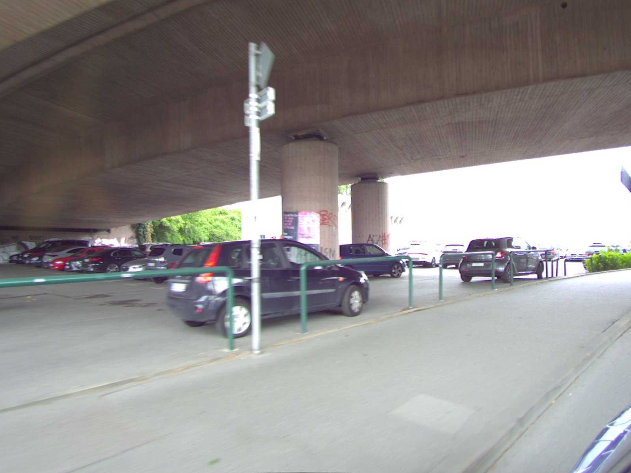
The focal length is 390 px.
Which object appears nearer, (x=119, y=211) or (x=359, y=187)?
(x=359, y=187)

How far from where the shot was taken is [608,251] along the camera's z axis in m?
20.4

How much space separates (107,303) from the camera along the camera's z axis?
1062cm

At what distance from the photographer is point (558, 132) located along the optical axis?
14516mm

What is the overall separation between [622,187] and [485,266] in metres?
56.4

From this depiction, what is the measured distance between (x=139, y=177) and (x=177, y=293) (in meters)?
14.3

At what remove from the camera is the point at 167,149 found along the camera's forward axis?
14880mm

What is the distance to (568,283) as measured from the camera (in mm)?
11684

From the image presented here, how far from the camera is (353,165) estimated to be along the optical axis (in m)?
18.0

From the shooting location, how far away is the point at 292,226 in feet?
41.4

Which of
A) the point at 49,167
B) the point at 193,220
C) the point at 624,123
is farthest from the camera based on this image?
the point at 193,220

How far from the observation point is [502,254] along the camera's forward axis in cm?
1283

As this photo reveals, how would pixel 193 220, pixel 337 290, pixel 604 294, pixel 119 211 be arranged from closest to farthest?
pixel 337 290 → pixel 604 294 → pixel 119 211 → pixel 193 220

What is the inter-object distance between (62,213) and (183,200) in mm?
10714

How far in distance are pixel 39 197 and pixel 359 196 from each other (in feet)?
59.6

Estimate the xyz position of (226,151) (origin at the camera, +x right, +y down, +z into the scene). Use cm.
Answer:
(-342, -316, 1495)

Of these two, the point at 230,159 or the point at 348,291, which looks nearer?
the point at 348,291

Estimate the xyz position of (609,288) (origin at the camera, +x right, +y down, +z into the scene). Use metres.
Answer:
(7.76, 1.33, 10.61)

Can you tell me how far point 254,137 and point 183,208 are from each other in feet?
80.8

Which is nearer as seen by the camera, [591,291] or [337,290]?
[337,290]

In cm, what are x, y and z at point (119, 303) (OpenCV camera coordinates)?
(-533, 175, 1052)

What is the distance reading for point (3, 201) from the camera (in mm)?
24365

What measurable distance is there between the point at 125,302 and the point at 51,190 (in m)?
13.6
